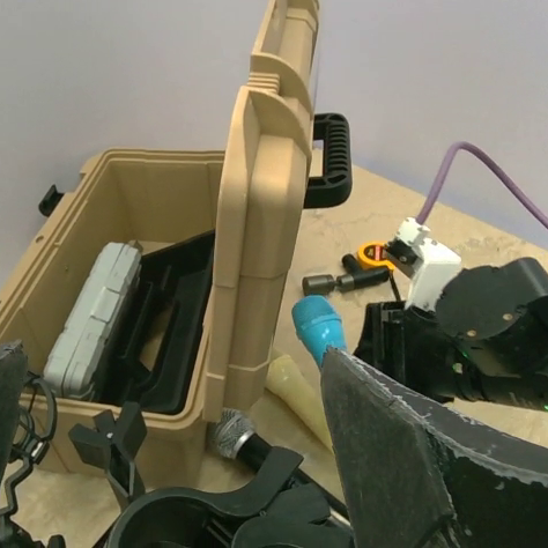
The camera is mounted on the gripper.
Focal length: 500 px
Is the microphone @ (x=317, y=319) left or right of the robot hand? right
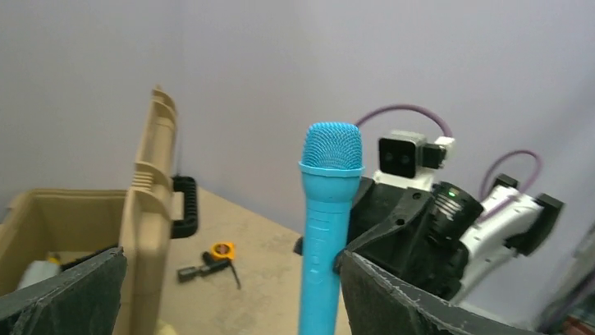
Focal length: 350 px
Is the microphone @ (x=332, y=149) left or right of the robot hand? right
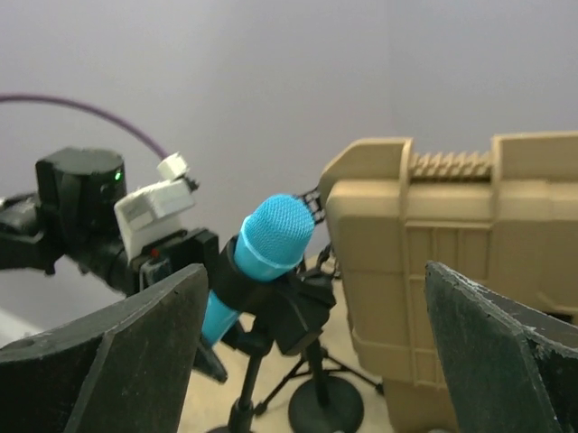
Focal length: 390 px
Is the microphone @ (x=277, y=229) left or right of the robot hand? left
